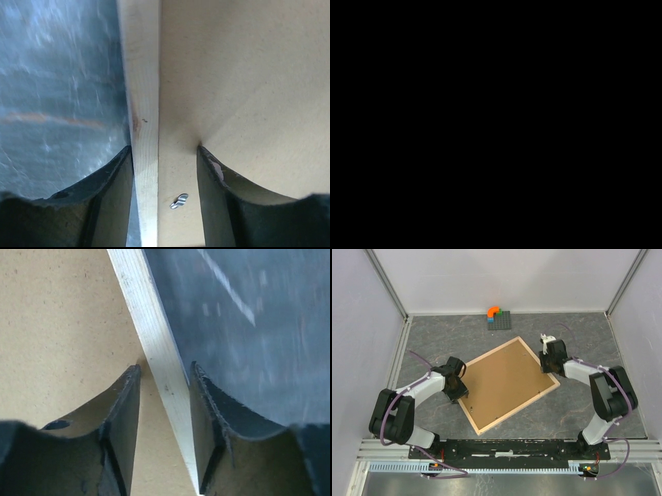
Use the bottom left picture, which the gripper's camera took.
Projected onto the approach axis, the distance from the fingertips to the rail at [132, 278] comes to 3 cm.
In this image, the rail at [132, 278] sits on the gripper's left.
